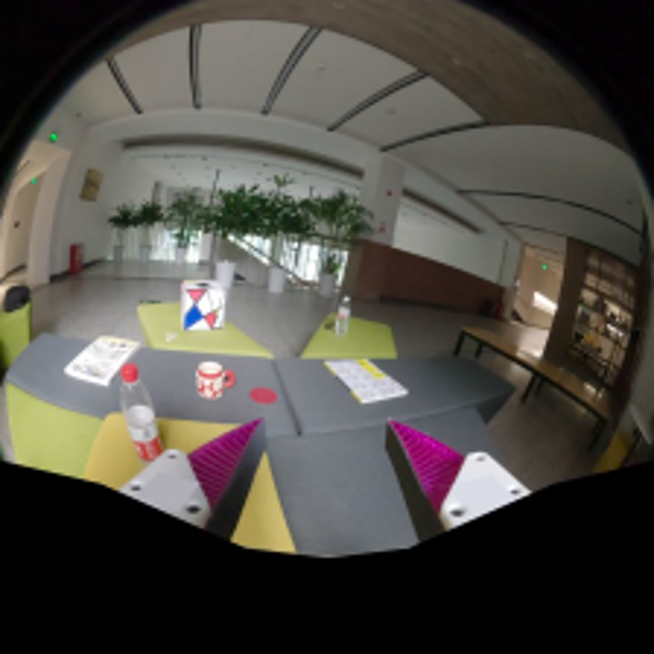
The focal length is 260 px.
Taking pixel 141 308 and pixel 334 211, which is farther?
pixel 334 211

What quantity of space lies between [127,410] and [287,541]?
1.160 feet

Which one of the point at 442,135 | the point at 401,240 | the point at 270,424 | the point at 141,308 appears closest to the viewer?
the point at 270,424

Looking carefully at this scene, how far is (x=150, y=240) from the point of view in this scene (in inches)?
215.01

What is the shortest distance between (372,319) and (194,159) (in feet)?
20.691

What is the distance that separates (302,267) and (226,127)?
3.960 meters

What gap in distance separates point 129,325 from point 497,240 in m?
10.354

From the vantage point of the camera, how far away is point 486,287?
6679 millimetres

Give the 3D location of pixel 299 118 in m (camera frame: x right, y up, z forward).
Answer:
(-0.463, 3.412, 3.110)

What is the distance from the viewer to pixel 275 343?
2254mm

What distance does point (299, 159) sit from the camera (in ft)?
16.690

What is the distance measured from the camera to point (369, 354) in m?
1.328

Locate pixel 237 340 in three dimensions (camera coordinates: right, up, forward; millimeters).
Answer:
(-422, -66, 1155)

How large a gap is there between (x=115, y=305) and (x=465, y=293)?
7650mm

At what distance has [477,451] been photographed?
662 millimetres

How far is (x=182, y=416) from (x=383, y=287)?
16.536 ft

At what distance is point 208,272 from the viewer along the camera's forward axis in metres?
4.961

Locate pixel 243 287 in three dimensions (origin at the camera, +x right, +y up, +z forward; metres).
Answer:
(-1.448, 0.668, 4.235)

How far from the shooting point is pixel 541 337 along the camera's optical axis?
5.953m

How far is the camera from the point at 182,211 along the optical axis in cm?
496.1

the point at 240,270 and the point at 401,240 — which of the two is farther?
the point at 401,240

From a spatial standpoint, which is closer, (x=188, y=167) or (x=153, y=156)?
(x=153, y=156)

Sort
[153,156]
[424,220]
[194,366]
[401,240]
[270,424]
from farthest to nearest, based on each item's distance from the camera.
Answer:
[401,240], [424,220], [153,156], [194,366], [270,424]
